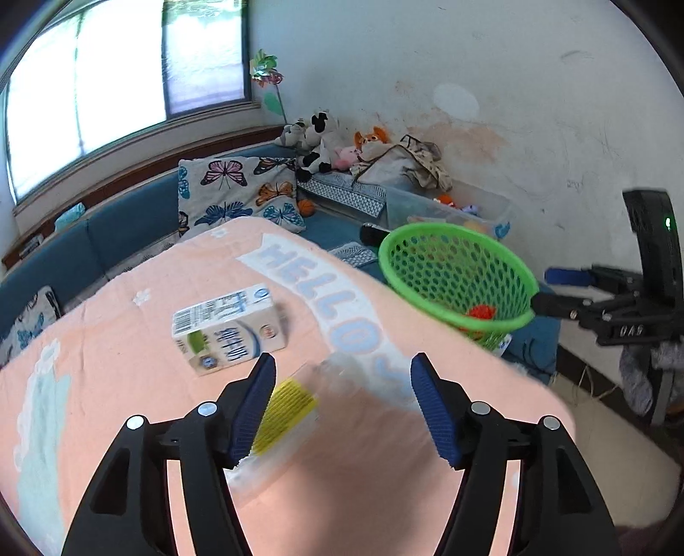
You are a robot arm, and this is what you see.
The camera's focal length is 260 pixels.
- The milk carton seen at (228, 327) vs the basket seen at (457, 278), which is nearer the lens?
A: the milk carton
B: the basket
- A
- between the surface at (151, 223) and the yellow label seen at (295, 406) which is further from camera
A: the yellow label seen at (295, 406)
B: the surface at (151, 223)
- B
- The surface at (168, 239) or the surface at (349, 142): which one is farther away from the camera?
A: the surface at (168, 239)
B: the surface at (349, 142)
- B
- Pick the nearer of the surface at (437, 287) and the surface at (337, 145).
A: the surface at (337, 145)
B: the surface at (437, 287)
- B
